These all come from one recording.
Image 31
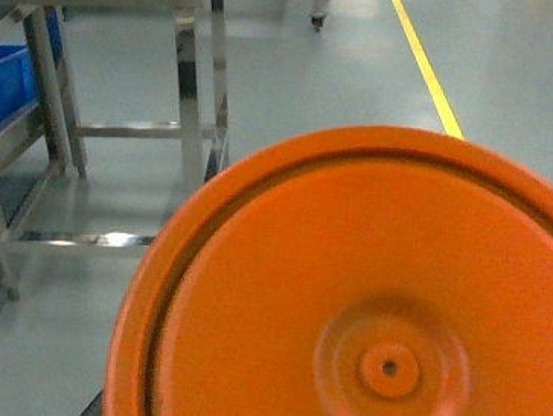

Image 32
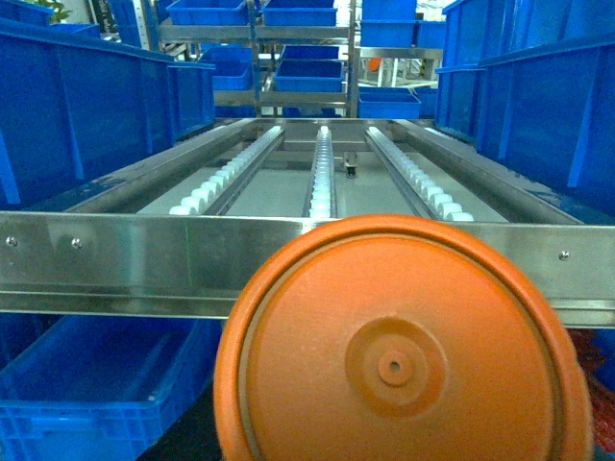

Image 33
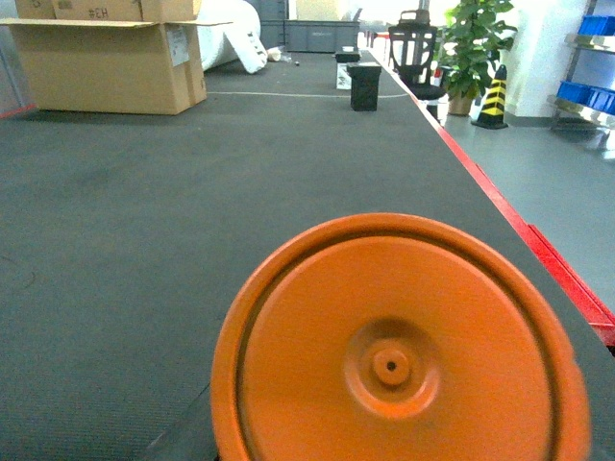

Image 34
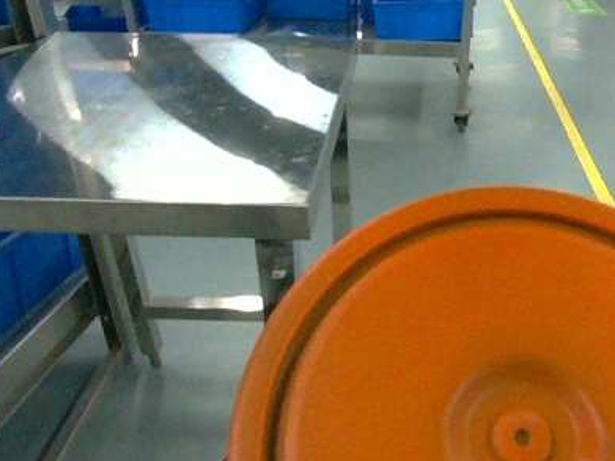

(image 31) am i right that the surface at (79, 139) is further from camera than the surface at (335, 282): Yes
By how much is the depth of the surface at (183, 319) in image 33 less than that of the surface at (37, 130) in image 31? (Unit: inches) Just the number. 56.4
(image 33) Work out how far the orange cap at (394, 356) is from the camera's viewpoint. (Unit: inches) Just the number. 2.8
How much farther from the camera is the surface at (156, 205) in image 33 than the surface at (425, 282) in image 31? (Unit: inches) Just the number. 22.5
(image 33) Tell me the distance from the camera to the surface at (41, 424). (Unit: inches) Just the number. 12.3
